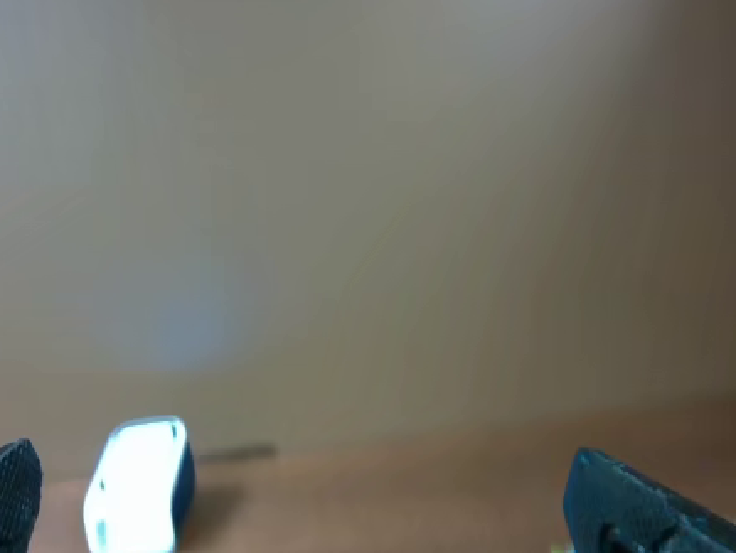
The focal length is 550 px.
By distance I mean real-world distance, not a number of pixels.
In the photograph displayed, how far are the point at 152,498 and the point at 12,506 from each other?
478mm

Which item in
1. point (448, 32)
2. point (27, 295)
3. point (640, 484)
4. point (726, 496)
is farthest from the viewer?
point (27, 295)

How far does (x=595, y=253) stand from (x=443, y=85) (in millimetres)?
248

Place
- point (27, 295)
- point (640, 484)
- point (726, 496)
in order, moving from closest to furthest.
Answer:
point (640, 484)
point (726, 496)
point (27, 295)

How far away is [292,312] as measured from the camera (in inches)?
24.84

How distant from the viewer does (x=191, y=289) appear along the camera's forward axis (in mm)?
620

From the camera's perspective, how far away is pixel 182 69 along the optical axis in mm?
560

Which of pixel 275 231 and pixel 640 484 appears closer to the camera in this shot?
pixel 640 484

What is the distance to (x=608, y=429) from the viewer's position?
636 millimetres

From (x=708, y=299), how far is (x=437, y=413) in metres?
0.32

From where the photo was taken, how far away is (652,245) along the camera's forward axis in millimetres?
629

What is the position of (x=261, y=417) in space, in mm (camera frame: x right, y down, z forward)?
(-131, 172, 660)

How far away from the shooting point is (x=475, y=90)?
582mm

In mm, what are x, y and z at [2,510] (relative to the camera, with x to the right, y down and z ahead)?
(-56, 36, 77)

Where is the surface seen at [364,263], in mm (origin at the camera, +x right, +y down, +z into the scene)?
(-6, -14, 621)

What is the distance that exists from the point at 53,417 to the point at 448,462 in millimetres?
487

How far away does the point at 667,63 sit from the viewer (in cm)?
58.5

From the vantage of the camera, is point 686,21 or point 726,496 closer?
point 726,496

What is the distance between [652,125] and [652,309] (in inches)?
7.84

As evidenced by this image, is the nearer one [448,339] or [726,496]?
[726,496]

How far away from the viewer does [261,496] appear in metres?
0.59

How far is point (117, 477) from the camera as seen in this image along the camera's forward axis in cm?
52.4

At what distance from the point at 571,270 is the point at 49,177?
23.45 inches
